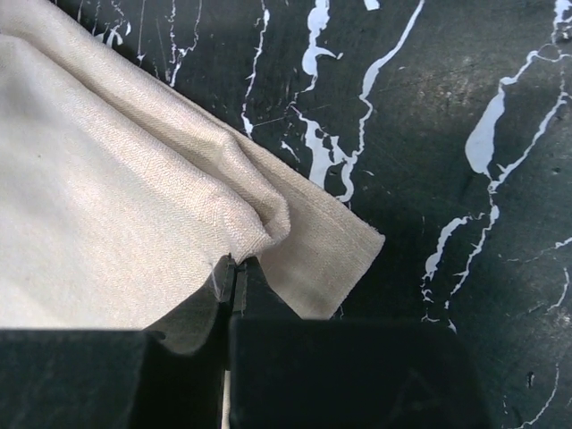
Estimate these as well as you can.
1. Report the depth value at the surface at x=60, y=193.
23.0 centimeters.
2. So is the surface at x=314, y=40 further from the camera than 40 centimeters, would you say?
No.
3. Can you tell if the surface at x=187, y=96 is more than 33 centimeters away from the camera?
No.
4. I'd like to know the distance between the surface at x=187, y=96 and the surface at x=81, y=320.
16.9 centimeters.
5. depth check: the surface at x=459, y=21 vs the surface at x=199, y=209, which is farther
The surface at x=199, y=209.
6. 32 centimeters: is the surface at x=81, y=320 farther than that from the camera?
No.
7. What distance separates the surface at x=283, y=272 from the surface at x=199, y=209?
4.7 centimeters.
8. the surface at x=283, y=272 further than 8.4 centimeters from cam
Yes.
